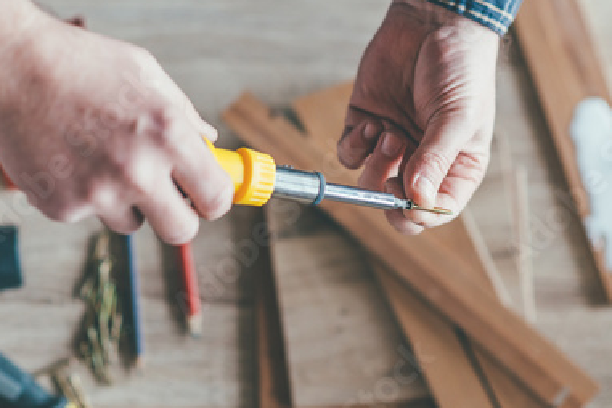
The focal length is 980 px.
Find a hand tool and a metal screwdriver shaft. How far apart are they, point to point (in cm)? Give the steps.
Hand tool: pixel (297, 185), depth ~ 60.1 cm
Metal screwdriver shaft: pixel (338, 193), depth ~ 61.8 cm
Offset in the image plane ~ 2.6 cm
Depth offset = 61.8 - 60.1 = 1.7 cm
Distance = sqrt(offset in the image plane**2 + depth offset**2) = sqrt(2.6**2 + 1.7**2) = 3.1 cm
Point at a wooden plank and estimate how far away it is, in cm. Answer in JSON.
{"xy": [474, 252], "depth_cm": 82.1}
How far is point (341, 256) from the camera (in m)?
0.824
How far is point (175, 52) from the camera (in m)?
0.855
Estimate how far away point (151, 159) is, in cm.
57.2
